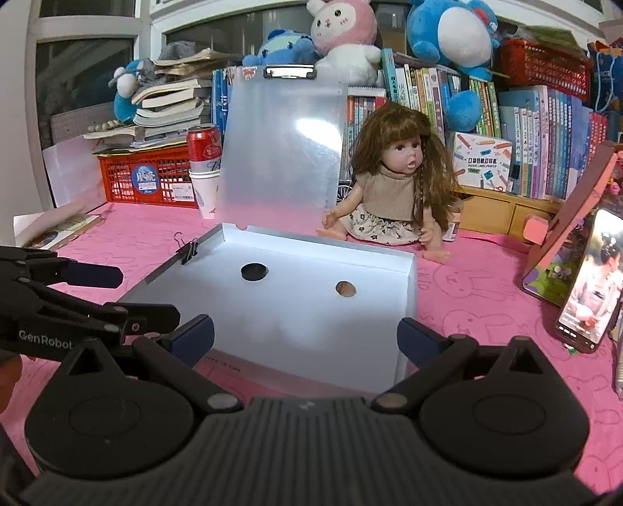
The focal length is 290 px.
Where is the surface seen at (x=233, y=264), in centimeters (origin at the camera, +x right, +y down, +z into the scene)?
(-10.4, 2.4, 39.9)

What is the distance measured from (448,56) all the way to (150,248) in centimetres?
65.8

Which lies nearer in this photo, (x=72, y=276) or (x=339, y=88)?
(x=72, y=276)

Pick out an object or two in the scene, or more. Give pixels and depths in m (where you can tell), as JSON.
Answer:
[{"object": "black round disc", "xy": [254, 271], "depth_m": 0.379}, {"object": "grey metal tray", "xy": [409, 288]}, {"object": "black binder clip", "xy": [188, 247], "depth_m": 0.380}, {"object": "phone", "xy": [588, 288]}]

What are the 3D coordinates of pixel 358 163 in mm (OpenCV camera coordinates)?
(83, -136, 454)

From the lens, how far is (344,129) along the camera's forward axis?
485mm

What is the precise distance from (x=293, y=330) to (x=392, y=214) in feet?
0.862

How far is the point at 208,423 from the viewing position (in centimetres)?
4.7

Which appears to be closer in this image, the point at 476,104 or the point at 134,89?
the point at 476,104

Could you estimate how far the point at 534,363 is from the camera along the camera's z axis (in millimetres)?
61

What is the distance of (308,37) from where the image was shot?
46.9 centimetres

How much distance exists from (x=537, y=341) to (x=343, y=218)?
0.356 m

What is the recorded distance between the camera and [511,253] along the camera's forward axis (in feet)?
1.431

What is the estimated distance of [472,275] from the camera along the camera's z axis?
1.255 ft

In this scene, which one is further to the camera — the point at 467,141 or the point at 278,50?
the point at 278,50

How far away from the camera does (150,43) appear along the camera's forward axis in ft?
2.225

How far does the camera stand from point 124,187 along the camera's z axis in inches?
26.10

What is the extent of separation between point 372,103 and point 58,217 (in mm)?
707
